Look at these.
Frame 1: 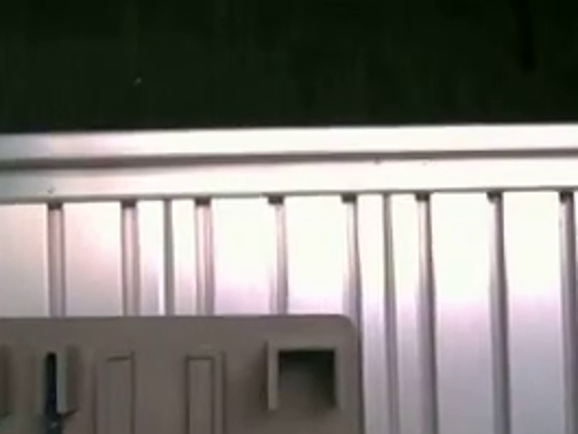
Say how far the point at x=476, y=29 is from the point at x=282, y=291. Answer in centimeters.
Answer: 95.2
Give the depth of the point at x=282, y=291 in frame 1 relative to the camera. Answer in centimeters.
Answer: 46.2
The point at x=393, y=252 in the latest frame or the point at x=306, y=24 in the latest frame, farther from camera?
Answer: point at x=306, y=24 in the latest frame
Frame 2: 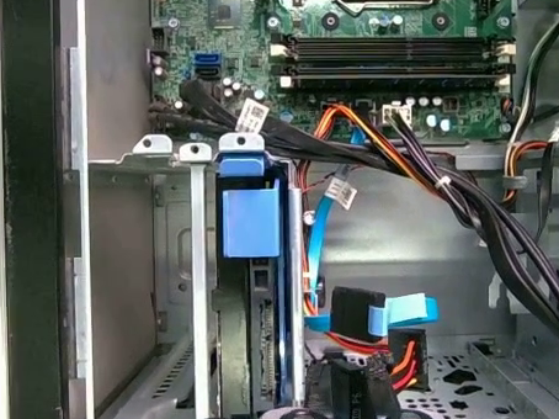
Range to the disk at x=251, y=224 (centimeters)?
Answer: 19.1
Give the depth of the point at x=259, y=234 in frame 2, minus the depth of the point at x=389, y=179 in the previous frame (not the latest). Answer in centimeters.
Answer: -28.2
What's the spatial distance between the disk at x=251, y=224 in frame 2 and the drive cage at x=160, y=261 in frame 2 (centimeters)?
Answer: 17.7
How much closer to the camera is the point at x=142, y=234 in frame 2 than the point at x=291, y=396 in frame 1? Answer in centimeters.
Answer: 12.1
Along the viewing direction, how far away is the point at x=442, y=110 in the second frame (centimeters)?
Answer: 32.1
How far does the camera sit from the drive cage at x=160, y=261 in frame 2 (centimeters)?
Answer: 35.0
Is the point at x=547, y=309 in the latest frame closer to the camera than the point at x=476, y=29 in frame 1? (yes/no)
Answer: yes
